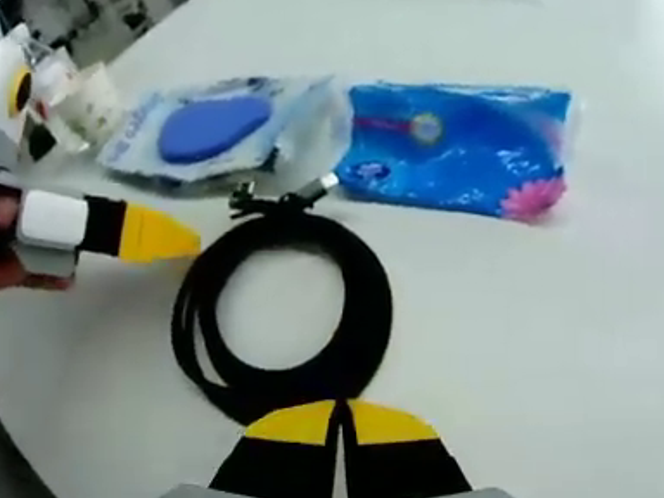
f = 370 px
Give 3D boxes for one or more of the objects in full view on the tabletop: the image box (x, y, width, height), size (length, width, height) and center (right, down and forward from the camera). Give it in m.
1. blue plastic wipes pack: [335, 83, 237, 138], [0.125, 0.071, 0.031], [0.067, -0.056, 0.181] m

